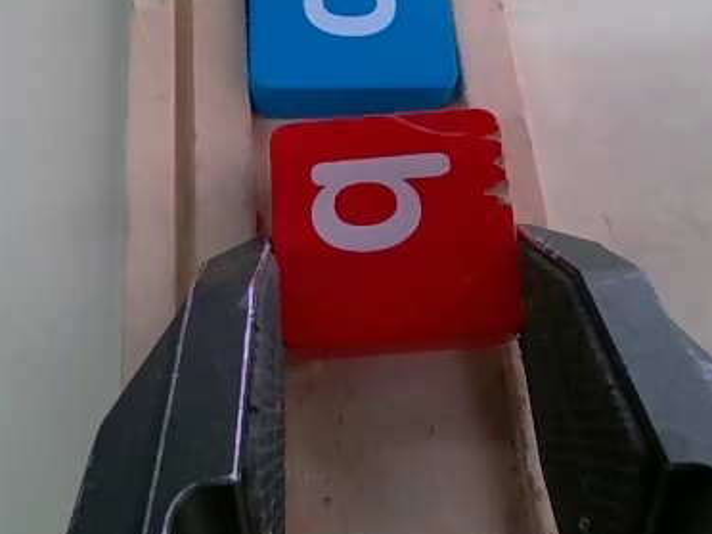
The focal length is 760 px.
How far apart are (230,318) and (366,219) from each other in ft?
0.09

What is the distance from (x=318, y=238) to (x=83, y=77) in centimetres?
5.7

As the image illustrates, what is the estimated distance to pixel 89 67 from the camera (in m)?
0.12

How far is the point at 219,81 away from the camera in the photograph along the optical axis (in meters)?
0.12

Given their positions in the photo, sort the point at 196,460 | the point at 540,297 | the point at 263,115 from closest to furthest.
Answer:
1. the point at 196,460
2. the point at 540,297
3. the point at 263,115

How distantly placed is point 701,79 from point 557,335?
0.250ft

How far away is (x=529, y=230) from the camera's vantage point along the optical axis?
97 millimetres

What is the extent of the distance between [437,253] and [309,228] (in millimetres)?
17

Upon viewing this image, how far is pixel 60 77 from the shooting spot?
0.406ft

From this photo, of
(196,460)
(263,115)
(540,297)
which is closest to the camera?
(196,460)

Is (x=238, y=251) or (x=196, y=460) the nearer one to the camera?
(x=196, y=460)

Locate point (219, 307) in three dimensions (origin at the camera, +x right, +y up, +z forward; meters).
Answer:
(-0.014, -0.004, 0.078)

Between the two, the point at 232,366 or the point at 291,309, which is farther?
the point at 291,309

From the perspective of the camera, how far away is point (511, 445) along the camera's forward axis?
104 mm

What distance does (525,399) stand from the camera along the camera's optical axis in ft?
0.35

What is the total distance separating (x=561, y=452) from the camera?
0.08m

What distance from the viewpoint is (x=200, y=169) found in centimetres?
11.5

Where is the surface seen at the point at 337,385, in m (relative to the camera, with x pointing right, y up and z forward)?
(-0.003, -0.016, 0.106)

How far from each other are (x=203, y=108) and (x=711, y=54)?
0.09m

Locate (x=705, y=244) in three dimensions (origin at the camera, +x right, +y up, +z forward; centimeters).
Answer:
(5.5, 0.4, 12.1)

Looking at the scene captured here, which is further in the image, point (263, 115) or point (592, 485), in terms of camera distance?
point (263, 115)

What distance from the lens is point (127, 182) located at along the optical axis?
114 millimetres
